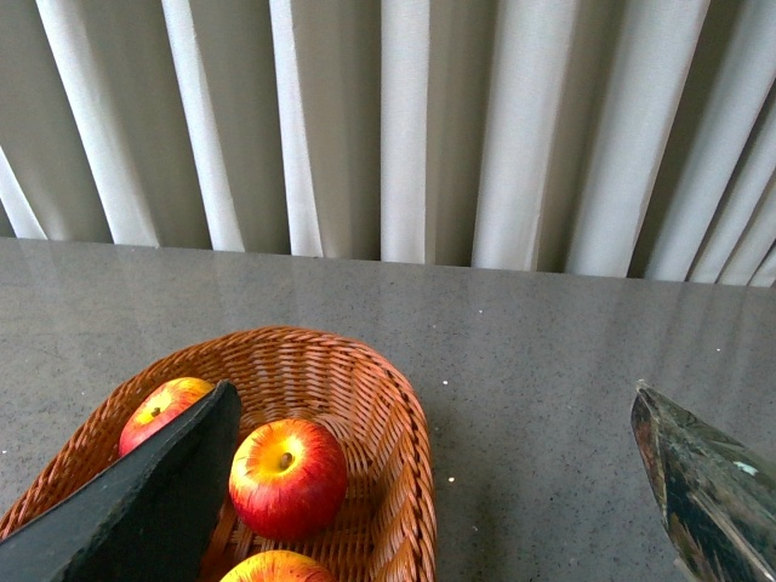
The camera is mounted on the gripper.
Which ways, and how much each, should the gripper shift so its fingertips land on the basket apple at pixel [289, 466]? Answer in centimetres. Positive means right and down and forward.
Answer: (-6.7, 15.9, 11.9)
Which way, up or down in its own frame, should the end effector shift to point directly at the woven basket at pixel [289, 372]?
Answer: down
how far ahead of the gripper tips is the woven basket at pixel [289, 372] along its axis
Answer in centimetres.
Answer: 25.0
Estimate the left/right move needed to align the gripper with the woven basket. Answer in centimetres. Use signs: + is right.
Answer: -9.3
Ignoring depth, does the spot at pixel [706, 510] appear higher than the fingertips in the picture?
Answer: no
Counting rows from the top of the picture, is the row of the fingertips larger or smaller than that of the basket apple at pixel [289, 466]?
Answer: smaller
